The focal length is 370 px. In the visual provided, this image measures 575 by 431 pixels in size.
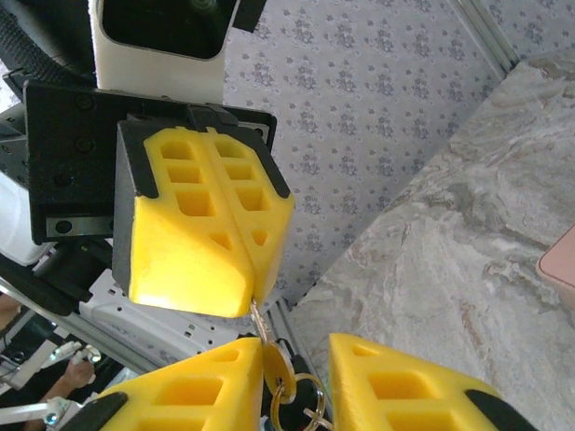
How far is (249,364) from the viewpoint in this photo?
2.97 inches

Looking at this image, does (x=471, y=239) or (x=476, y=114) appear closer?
(x=471, y=239)

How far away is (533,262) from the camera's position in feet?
1.359

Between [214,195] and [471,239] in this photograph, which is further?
[471,239]

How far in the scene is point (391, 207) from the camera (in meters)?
0.730

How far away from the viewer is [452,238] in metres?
0.541

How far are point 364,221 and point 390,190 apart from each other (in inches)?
3.61

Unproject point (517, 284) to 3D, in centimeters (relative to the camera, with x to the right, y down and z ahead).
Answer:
(26.4, 7.9, 41.1)

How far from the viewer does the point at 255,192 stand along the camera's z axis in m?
0.118

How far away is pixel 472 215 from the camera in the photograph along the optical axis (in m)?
0.543

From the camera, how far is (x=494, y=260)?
45.7cm

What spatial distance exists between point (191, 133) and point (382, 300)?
502 mm

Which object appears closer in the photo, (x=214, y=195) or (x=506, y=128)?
(x=214, y=195)

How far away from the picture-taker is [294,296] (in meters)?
0.836

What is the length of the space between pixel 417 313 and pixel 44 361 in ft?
2.573

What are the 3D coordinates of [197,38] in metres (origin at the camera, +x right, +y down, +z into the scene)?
(-0.033, -0.065, 0.134)

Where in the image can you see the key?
[274, 365]

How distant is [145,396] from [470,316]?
447 millimetres
